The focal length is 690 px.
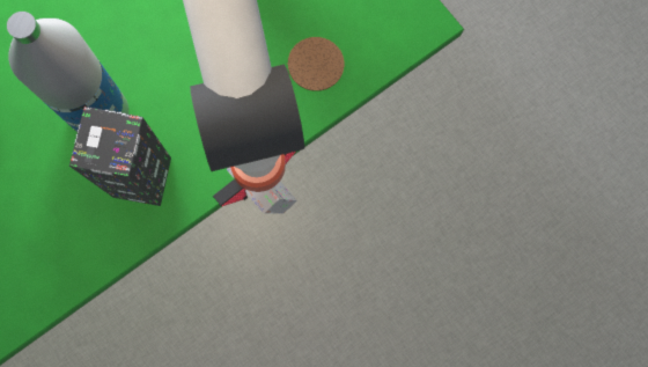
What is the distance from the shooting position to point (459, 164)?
192.9cm

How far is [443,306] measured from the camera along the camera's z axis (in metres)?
1.850

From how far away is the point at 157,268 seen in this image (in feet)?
5.998

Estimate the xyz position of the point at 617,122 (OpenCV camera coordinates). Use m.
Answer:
(0.828, -0.174, 1.979)

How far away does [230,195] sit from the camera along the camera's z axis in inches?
31.73

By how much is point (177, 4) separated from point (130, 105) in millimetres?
178

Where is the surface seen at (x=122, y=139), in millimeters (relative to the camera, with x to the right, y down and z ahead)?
(-236, -51, 794)

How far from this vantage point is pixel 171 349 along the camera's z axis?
1.789 m

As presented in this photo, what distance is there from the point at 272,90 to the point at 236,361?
129.6 centimetres

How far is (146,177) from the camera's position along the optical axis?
2.859ft

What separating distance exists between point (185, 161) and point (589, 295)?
1306mm

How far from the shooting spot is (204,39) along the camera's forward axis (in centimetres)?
61.7

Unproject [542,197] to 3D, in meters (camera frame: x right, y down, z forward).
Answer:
(0.601, 0.038, 1.923)

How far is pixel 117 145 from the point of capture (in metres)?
0.792

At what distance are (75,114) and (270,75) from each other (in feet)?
1.162

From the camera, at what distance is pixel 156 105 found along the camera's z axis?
3.342ft

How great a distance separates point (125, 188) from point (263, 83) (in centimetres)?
32.6
